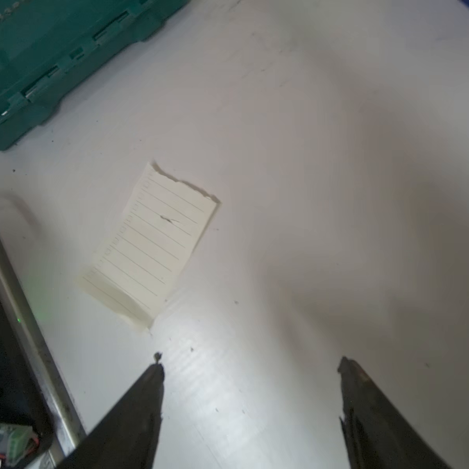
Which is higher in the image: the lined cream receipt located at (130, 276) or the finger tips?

The lined cream receipt located at (130, 276)

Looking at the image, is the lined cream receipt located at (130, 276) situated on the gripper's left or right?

Left

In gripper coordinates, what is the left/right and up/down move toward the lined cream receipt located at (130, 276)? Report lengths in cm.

Left by 9cm; down by 3cm

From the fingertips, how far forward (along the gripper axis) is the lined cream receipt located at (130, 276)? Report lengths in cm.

10cm

